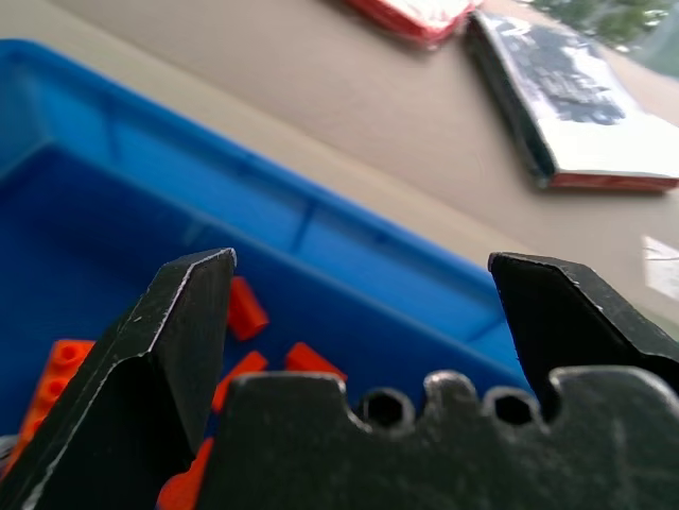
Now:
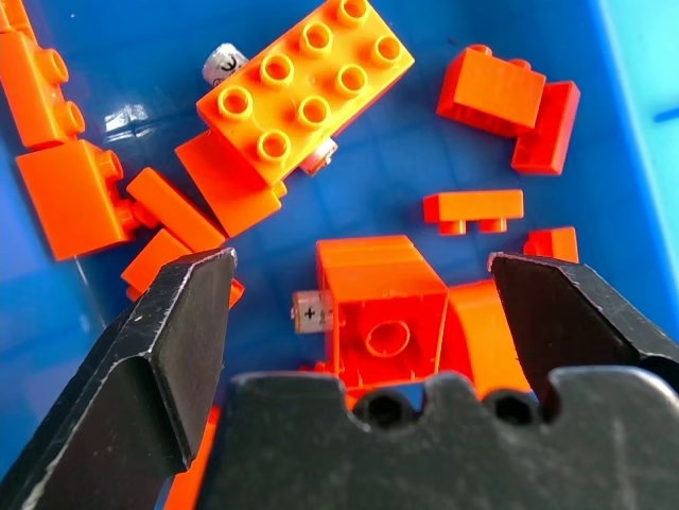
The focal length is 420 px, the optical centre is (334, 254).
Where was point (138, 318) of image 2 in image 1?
on the gripper
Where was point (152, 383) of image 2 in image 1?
on the gripper
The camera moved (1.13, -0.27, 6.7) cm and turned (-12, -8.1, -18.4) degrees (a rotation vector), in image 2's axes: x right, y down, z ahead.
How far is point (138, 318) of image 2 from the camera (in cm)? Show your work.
In image 1: it moves with the camera, so can't triangulate
Depth by eye ~ 6.7 cm
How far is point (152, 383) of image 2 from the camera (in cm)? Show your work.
In image 1: it moves with the camera, so can't triangulate
Depth by eye ~ 6.2 cm
